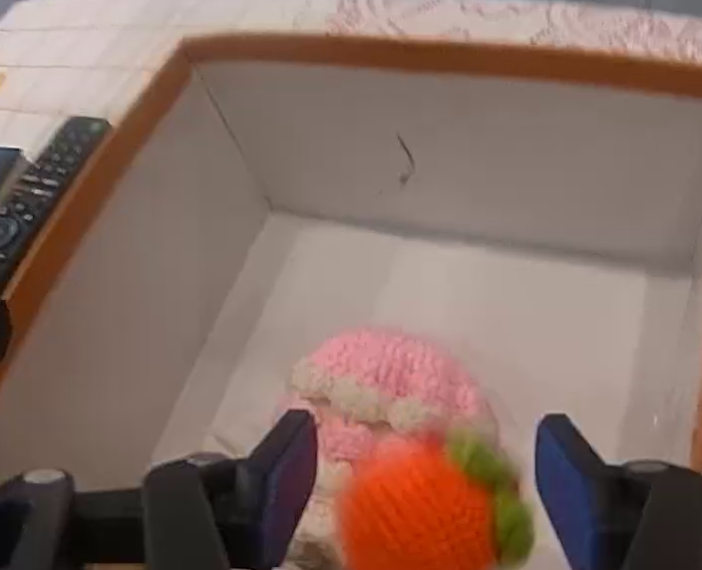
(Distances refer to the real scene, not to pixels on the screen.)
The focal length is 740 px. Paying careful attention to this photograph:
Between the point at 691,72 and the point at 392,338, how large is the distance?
0.472 ft

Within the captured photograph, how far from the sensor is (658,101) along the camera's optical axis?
8.89 inches

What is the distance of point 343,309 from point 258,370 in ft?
0.15

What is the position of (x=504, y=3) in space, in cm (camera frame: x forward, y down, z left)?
(43.7, -17.6, -9.3)

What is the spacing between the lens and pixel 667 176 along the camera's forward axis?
0.25 meters

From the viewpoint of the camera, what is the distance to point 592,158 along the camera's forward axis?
0.26 m

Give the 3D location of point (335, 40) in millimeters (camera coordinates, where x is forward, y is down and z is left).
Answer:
(267, -90, 7)

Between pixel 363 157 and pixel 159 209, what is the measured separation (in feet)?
0.29

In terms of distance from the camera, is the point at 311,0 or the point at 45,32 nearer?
the point at 311,0

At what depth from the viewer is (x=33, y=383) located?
0.25m

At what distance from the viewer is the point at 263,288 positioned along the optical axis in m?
0.34

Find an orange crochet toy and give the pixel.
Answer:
(423, 520)

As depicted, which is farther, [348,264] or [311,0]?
[311,0]

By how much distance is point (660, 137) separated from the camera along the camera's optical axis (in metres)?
0.24

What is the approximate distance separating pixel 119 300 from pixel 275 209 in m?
0.11

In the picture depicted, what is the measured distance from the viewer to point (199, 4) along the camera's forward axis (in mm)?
526

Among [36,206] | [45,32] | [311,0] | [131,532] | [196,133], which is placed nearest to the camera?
[131,532]

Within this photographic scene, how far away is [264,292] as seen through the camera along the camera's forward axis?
13.41 inches
